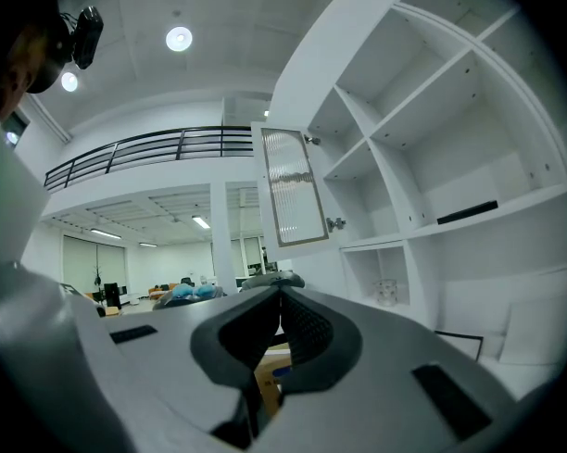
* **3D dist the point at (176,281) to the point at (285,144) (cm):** 576
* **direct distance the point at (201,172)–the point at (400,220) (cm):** 223
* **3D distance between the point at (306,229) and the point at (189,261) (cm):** 535
